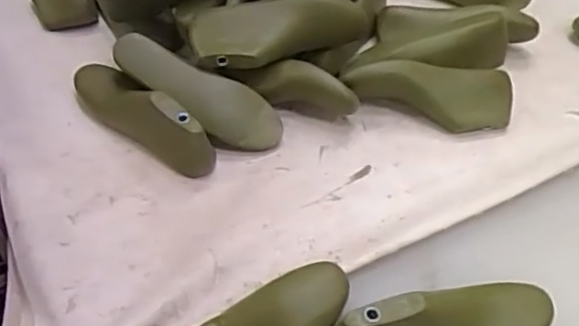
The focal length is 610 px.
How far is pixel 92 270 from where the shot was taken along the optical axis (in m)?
0.691

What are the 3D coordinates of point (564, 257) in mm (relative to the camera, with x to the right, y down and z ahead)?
(322, 111, 715)

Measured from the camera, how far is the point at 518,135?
86.8cm

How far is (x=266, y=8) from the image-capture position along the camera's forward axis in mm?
824

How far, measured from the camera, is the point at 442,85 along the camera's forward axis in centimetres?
84.4

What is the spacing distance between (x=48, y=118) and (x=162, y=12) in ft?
0.764

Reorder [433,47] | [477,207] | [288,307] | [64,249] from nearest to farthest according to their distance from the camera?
[288,307], [64,249], [477,207], [433,47]

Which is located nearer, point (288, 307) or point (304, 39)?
point (288, 307)

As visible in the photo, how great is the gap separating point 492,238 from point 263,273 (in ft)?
0.910

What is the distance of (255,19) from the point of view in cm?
82.0

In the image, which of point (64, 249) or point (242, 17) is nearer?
point (64, 249)

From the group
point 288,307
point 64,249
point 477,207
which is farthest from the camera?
point 477,207

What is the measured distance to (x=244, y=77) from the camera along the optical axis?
825 millimetres

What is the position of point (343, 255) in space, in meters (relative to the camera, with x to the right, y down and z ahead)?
(0.063, 0.108, 0.715)

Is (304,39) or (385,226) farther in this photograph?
(304,39)

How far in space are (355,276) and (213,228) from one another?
0.581 ft

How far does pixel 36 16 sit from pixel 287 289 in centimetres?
62.4

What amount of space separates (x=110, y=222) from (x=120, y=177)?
7.1 cm

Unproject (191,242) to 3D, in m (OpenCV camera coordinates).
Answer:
(-0.117, 0.094, 0.725)

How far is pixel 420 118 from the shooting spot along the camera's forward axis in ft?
2.862

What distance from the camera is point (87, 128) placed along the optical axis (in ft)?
2.704

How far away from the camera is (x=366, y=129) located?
0.865 meters

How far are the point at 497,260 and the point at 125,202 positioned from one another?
17.79 inches
